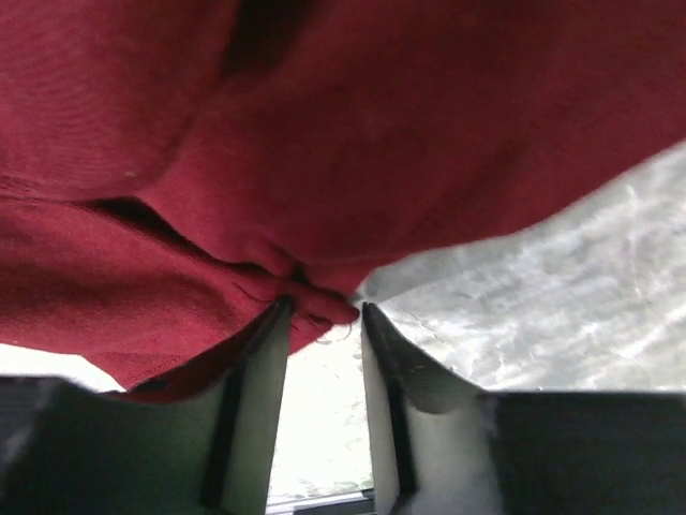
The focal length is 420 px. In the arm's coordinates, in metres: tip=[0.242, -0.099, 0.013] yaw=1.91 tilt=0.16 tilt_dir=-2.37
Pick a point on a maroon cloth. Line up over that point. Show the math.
Maroon cloth: at (215, 158)
Spot straight below the gripper: (324, 310)
Error right in the picture ≈ -0.027 m
Error up in the picture ≈ 0.058 m
Picture right, in the arm's axes = (cos(yaw), sin(yaw)) = (cos(1.91), sin(1.91)) = (-0.333, 0.943)
Picture up, in the arm's axes = (-sin(yaw), cos(yaw)) = (-0.943, -0.333)
Move = error right × picture right + error up × picture up = -0.027 × (-0.333, 0.943) + 0.058 × (-0.943, -0.333) = (-0.046, -0.045) m
New position = tip + move = (0.242, -0.099) + (-0.046, -0.045) = (0.196, -0.144) m
Distance to move = √((-0.046)² + (-0.045)²) = 0.064 m
Lined up to begin with (within 0.02 m)? 0.064 ≥ 0.02, so no
